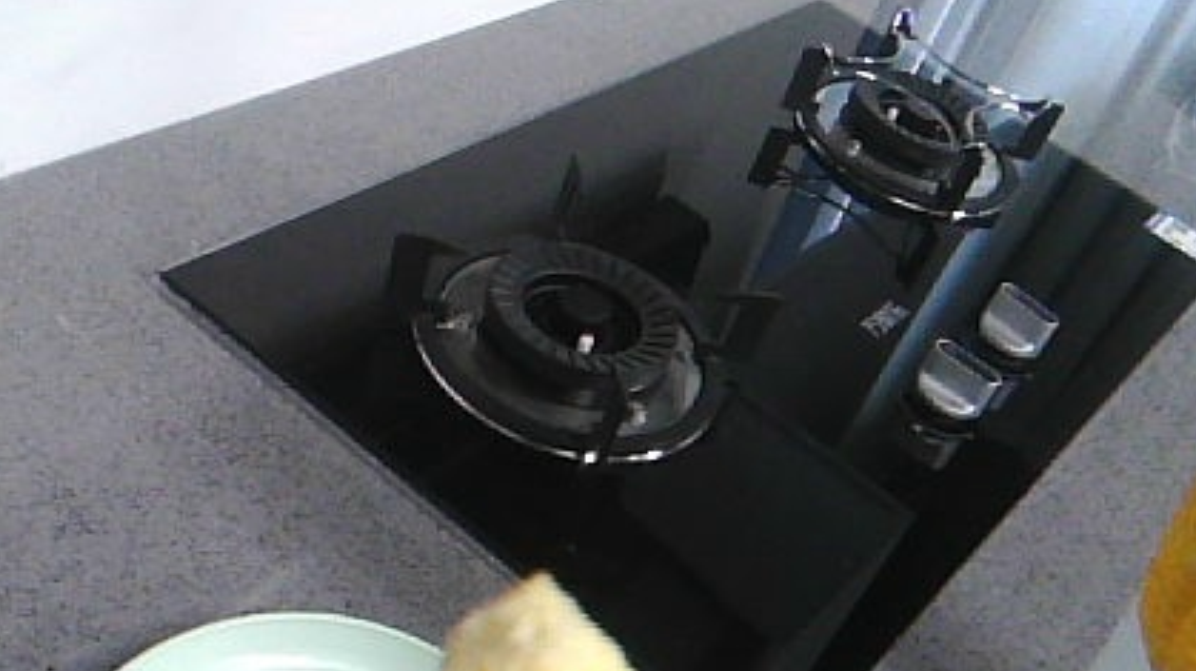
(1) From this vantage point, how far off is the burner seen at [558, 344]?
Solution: Maybe 74.5 centimeters.
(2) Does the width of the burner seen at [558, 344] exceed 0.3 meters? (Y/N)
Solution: N
